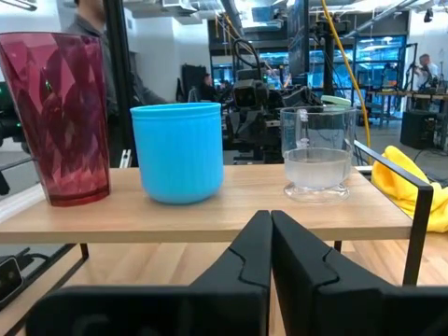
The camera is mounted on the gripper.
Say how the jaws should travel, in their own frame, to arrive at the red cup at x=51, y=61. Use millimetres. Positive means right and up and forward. -173, +53, +171
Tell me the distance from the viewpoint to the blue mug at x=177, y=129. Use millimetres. 252
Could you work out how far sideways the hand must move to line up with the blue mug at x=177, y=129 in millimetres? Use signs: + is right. -68
